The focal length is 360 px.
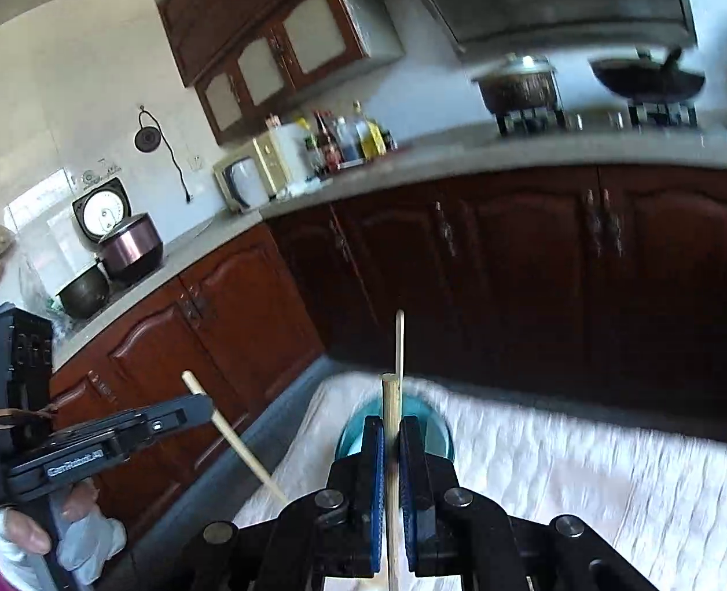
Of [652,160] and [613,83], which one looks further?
[613,83]

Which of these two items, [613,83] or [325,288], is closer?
[613,83]

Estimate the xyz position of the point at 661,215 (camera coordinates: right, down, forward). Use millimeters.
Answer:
(633, -197, 558)

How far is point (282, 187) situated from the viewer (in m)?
1.500

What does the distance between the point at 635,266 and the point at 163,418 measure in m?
0.899

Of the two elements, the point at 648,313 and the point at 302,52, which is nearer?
the point at 648,313

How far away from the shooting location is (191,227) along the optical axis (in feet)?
5.490

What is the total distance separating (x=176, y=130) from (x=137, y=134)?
0.221 metres

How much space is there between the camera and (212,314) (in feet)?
4.100

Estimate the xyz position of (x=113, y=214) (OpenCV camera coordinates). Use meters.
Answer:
(-1.082, -0.386, 1.250)

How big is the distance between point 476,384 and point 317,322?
742mm

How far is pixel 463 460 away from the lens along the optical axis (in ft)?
1.263

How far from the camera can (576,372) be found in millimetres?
909

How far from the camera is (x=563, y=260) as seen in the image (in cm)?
77.7

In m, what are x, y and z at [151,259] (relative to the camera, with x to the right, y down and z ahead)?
(-0.775, -0.153, 1.145)

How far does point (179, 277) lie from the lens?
1150mm

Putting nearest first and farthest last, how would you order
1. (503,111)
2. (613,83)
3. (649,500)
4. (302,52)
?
(649,500)
(613,83)
(503,111)
(302,52)

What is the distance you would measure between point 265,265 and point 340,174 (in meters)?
0.470

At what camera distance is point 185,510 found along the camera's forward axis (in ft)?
3.646

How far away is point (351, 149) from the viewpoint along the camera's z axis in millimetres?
1353

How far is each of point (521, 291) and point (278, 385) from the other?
3.490ft

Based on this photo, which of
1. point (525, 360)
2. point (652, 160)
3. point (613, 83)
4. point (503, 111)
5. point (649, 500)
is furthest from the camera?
point (525, 360)

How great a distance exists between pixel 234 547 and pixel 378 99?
1646mm
